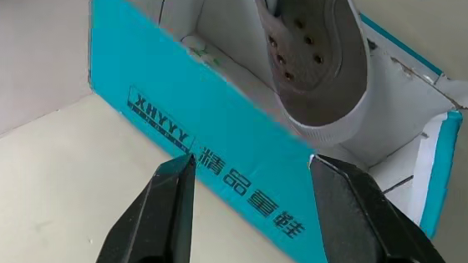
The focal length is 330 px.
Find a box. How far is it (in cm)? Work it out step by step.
Location: (179, 64)
Endpoints: (90, 4), (442, 204)
Span in pixels = √((442 - 90)² + (204 - 4)²) = 405 px
Real span ≈ 22.9 cm
Depth = focal length × real span / span in pixels = 330 × 22.9 / 405 = 18.7 cm
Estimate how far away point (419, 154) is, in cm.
20.8
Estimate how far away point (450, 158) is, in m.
0.193
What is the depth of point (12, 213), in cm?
20.0
